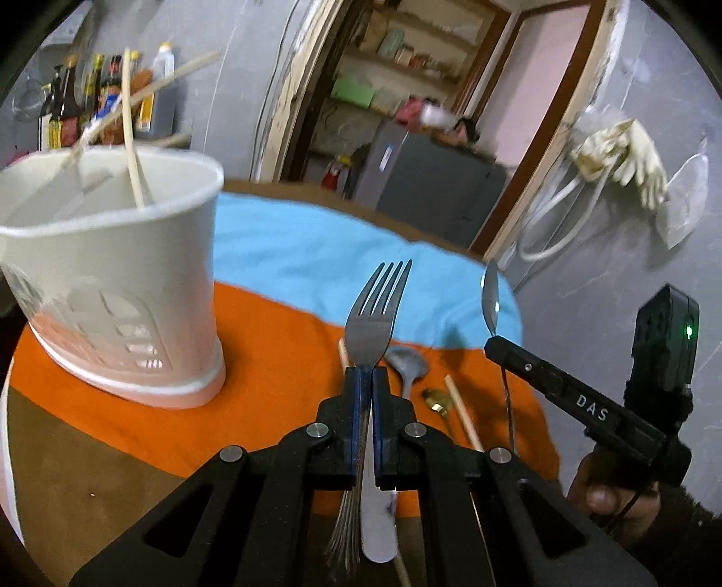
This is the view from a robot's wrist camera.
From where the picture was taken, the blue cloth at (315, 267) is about twenty-six centimetres away.
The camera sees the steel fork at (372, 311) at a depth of fifteen centimetres.
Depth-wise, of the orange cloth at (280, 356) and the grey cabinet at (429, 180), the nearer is the orange cloth.
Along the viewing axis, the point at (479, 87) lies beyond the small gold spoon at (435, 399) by one hundred five centimetres.
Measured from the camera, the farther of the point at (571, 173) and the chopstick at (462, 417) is the point at (571, 173).
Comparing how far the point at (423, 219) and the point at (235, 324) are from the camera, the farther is the point at (423, 219).
